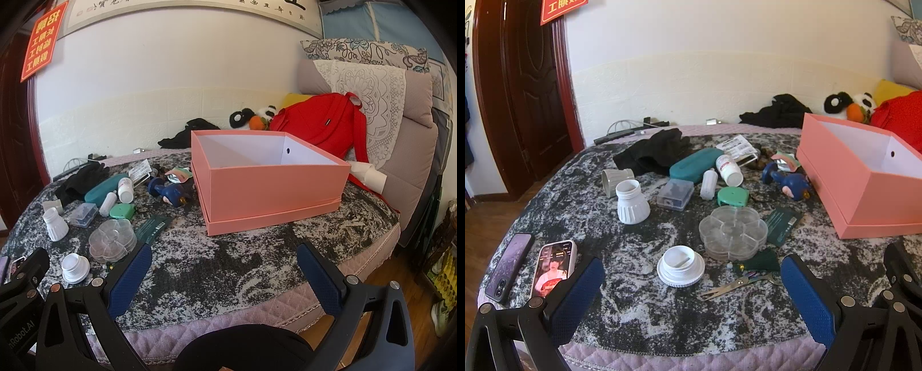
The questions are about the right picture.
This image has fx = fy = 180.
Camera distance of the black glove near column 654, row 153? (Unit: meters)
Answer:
0.419 meters
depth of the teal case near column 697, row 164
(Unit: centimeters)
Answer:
41.5 centimeters
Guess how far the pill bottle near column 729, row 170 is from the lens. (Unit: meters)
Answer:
0.383 meters
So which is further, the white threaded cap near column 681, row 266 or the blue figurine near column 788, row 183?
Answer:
the blue figurine
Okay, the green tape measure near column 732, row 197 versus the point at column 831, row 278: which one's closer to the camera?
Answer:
the point at column 831, row 278
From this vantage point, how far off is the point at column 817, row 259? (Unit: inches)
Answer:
8.8 inches
